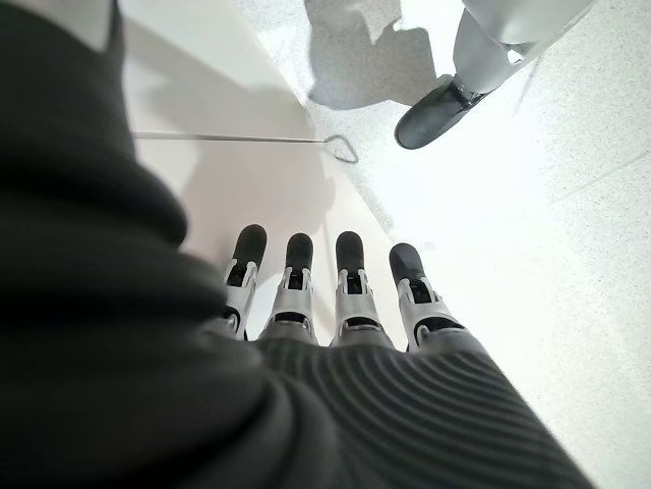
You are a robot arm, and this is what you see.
Input: How far away does the spot at (x=598, y=402) sit from the point where this was shot?
(A) 11.2 in
(B) 21.6 in
(C) 5.9 in
Output: (B)
Input: From the camera, how far is the spot at (x=609, y=331)?
(A) 20.0 in
(B) 10.1 in
Output: (A)
Input: How far into the scene is the spot at (x=580, y=40), counting from the camera?
(A) 9.1 in
(B) 15.8 in
Output: (B)
Input: Along the viewing direction, how far away is the spot at (x=617, y=63)?
(A) 15.5 in
(B) 26.7 in
Output: (A)
Input: Determine the distance from the spot at (x=598, y=402) to the spot at (x=580, y=40).
(A) 52.7 in
(B) 24.3 in
Output: (B)
Input: Find the depth of the spot at (x=310, y=97).
(A) 31.5 in
(B) 47.9 in
(C) 13.7 in
(D) 20.8 in
Output: (D)
Input: The spot at (x=423, y=235) is how far from the camera?
(A) 14.0 in
(B) 21.3 in
Output: (B)
Input: Can you tell how far the spot at (x=633, y=86) is from the camera?
(A) 15.5 in
(B) 9.4 in
Output: (A)
